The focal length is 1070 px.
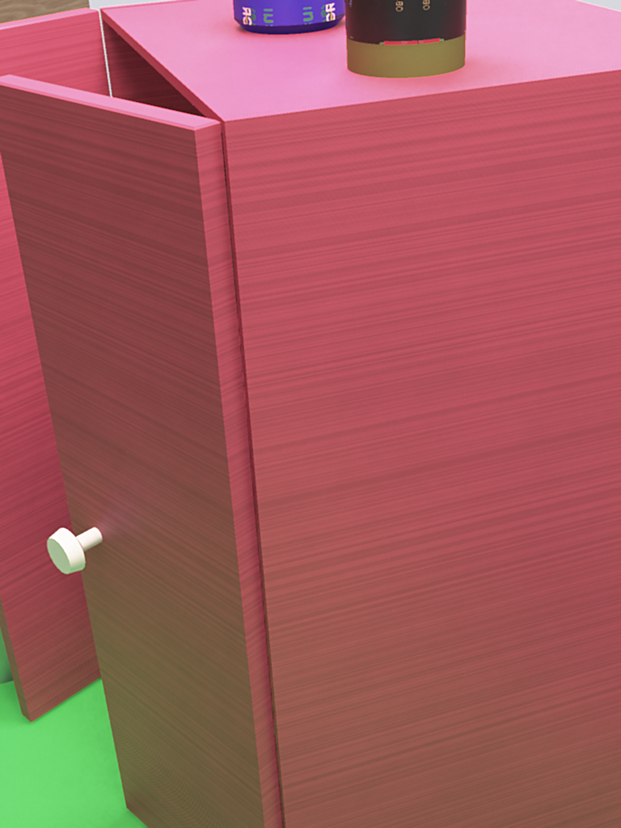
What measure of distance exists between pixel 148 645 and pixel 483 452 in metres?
0.25

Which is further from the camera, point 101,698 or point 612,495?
point 101,698

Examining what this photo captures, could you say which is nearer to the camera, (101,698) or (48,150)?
(48,150)

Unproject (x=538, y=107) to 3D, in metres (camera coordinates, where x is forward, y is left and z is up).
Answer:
(0.485, -0.104, 0.139)

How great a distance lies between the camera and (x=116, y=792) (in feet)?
2.69

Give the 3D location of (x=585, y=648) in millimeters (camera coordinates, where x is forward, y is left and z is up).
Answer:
(667, -172, -146)

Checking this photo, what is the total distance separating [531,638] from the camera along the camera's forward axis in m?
0.65

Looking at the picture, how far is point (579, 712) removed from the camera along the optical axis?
27.34 inches

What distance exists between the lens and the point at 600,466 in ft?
1.97

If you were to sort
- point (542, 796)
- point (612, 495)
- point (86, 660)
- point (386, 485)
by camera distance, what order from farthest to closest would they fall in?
point (86, 660) → point (542, 796) → point (612, 495) → point (386, 485)

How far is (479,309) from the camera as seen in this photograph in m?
0.53

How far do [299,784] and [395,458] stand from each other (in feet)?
0.73

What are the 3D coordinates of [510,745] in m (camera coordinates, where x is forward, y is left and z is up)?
(0.687, -0.129, -0.213)

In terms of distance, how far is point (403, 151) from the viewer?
47.4 cm

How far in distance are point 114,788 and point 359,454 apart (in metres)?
0.43

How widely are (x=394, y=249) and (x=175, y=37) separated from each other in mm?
219

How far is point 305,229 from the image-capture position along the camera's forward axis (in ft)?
1.56

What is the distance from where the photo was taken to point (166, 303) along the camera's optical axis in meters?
0.50

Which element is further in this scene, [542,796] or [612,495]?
[542,796]

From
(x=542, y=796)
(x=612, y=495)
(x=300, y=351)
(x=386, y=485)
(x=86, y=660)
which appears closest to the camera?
(x=300, y=351)

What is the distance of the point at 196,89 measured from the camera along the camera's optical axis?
49.8 centimetres

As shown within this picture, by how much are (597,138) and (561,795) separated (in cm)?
45.2

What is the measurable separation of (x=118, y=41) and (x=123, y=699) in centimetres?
44.8
